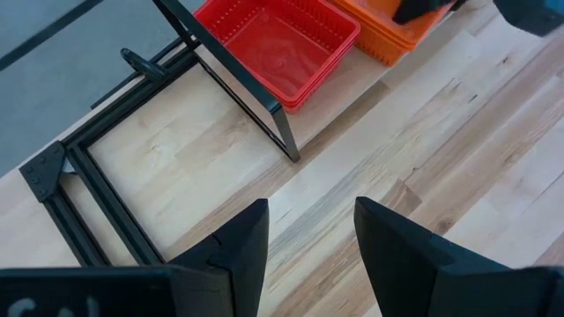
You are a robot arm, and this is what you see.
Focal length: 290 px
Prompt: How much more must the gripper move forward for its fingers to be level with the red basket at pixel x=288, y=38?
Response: 30.9 cm

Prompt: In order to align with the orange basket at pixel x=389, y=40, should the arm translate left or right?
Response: right

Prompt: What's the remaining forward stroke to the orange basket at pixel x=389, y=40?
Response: 23.0 cm

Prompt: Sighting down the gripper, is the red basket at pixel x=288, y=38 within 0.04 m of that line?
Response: nope

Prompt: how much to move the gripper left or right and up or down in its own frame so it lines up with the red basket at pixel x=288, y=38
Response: left 0.6 cm, up 8.0 cm

